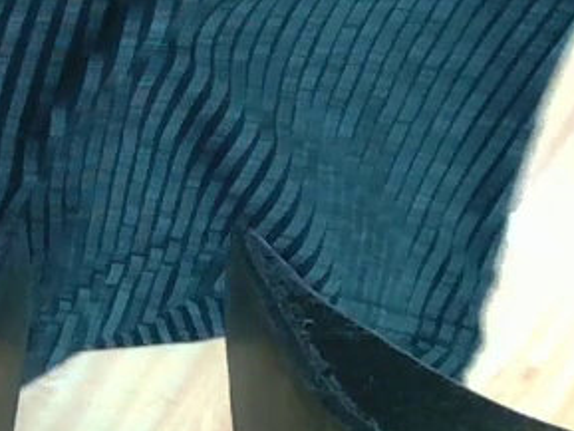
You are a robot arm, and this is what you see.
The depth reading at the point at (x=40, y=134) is 16.8 cm.
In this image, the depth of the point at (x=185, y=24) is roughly 17.8 cm.
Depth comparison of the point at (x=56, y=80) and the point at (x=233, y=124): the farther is the point at (x=233, y=124).
